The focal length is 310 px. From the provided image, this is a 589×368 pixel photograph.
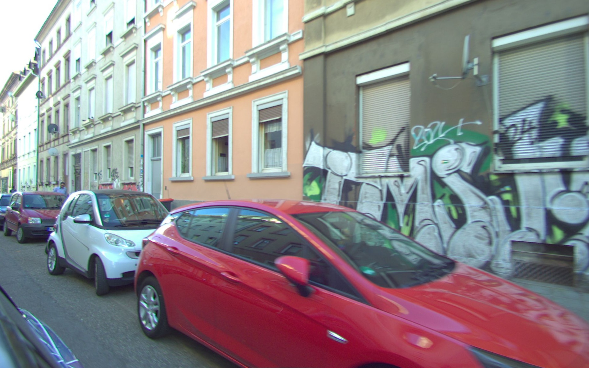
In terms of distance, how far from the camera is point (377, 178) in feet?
19.8

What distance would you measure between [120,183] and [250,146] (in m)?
8.96

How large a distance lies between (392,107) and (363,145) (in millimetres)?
914

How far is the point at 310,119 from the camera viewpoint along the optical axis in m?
7.08

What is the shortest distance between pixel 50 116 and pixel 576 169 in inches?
1217

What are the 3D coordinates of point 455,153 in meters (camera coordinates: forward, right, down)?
(5.15, 2.79, -0.48)

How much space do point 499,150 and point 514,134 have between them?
297 millimetres

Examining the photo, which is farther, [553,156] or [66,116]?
[66,116]

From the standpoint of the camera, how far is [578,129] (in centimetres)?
427

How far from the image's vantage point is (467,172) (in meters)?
4.99

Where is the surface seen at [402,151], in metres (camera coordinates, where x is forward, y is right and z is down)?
(5.90, 2.17, -0.58)

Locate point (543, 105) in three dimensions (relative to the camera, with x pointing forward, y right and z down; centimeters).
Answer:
(453, 376, -111)

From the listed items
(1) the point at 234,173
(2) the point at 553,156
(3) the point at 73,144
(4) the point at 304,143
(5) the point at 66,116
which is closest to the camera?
(2) the point at 553,156

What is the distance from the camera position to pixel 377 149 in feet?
20.5

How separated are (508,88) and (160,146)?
11.5m

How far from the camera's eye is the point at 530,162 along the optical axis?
4643 mm

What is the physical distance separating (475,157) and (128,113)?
14.2 meters

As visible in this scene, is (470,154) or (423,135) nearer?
(470,154)

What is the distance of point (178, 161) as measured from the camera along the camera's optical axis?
37.1 ft

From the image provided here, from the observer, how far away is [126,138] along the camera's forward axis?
14.1m

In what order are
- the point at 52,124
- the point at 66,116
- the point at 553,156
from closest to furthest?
the point at 553,156 → the point at 66,116 → the point at 52,124

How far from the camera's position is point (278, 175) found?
762 cm

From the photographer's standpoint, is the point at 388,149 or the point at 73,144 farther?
the point at 73,144
